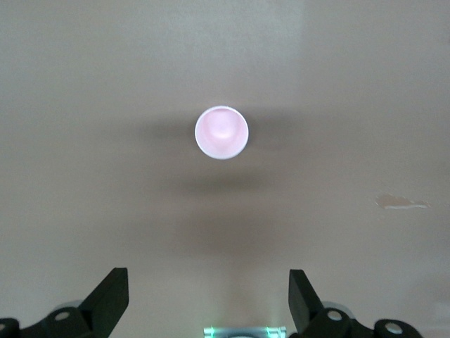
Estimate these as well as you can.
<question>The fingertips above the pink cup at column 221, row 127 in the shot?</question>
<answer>no</answer>
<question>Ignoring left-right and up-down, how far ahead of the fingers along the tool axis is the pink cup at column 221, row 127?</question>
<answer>27.9 centimetres</answer>
